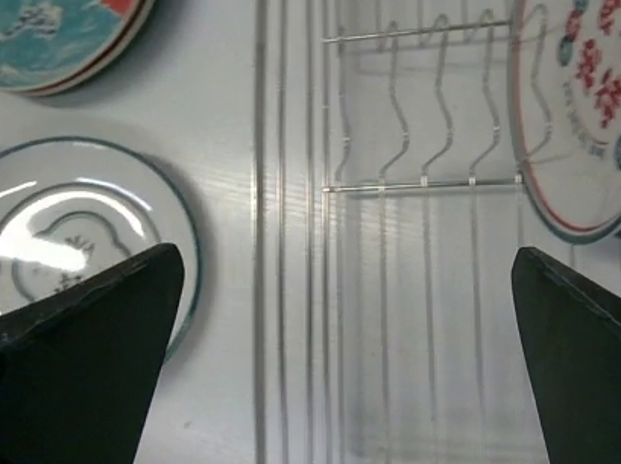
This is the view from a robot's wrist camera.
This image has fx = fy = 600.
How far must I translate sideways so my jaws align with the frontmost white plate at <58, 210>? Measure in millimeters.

247 to the left

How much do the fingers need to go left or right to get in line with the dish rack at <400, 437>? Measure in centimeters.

2.8 to the right

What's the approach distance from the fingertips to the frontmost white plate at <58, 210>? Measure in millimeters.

211

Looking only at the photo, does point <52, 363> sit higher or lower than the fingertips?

Lower

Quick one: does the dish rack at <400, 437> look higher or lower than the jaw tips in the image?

Lower

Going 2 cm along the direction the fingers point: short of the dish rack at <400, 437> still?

Yes

